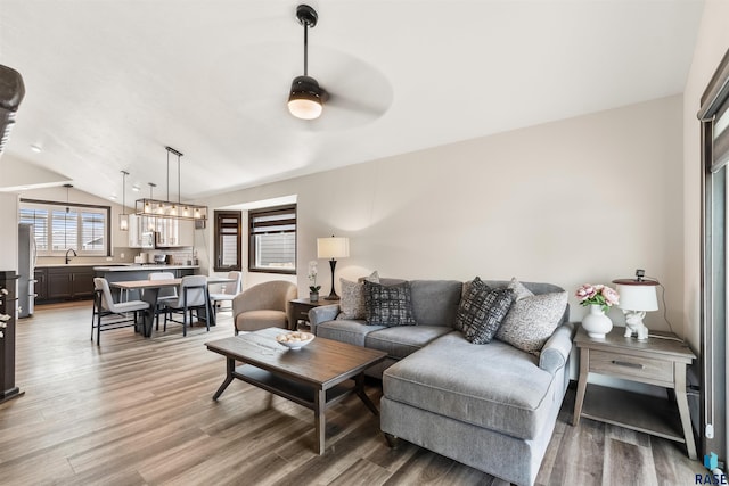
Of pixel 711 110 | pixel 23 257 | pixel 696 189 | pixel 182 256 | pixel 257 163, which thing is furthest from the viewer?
pixel 182 256

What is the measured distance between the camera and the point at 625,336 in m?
2.37

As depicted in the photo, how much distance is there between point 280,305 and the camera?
457 cm

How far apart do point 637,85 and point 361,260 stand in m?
3.13

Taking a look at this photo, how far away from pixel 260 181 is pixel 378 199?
8.12ft

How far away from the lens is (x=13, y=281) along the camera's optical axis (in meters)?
2.94

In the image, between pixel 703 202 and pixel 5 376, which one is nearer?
pixel 703 202

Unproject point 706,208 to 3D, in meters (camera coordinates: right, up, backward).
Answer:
(1.98, 0.20, -1.93)

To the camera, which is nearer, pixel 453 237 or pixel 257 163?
pixel 453 237

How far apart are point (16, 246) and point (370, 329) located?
3455mm

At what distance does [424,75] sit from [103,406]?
368 cm

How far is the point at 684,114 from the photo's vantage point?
2479 millimetres

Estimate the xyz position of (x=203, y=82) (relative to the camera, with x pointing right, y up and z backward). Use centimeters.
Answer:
(-158, 157, -325)

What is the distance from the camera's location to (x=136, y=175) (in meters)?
6.34

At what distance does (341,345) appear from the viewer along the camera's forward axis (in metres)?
2.73

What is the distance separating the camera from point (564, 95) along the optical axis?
2.67m

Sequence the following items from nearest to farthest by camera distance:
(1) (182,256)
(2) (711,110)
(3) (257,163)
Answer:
(2) (711,110) → (3) (257,163) → (1) (182,256)

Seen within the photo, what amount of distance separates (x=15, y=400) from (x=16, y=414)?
0.37 metres

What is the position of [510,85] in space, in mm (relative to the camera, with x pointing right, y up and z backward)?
(1170, 1256, -2660)

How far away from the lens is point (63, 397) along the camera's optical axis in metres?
2.80

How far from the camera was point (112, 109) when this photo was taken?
13.3ft

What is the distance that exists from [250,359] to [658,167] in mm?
3413

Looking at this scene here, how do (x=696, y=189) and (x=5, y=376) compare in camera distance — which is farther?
(x=5, y=376)
